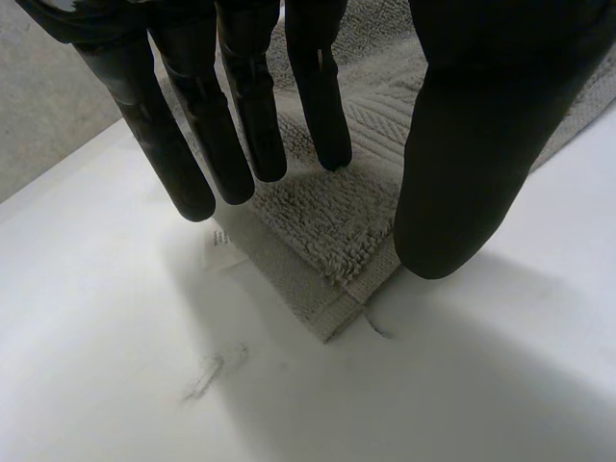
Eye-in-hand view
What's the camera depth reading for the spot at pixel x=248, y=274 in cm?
15.4 cm or so.

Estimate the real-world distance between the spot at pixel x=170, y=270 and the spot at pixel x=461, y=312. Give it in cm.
About 13.4 cm, straight-line.

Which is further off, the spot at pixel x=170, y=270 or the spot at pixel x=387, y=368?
Farther: the spot at pixel x=170, y=270

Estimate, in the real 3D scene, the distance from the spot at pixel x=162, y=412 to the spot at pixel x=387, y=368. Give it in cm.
Around 7.6 cm.

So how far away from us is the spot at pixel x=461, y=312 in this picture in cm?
10.6 cm from the camera.

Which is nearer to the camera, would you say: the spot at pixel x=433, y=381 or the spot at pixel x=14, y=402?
Pretty sure it's the spot at pixel x=433, y=381.

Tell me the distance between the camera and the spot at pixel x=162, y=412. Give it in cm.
Roughly 12.4 cm.

